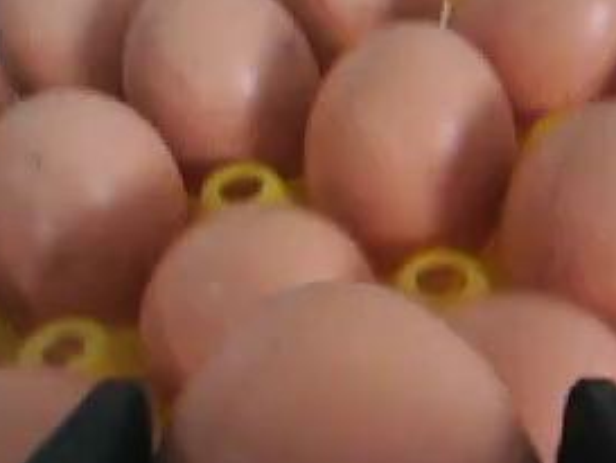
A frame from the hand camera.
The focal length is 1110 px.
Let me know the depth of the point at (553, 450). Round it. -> From the lens, the point at (553, 450) is about 14 cm away.
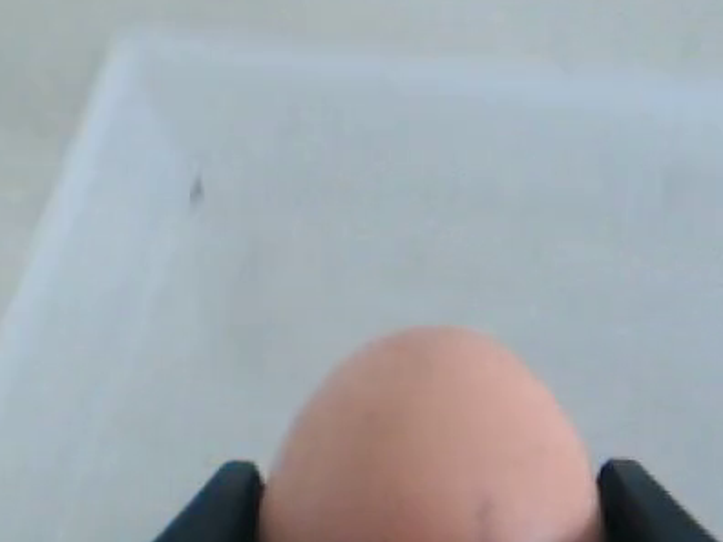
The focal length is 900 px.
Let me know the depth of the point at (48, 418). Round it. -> From the lens, the point at (48, 418) is about 31 cm away.
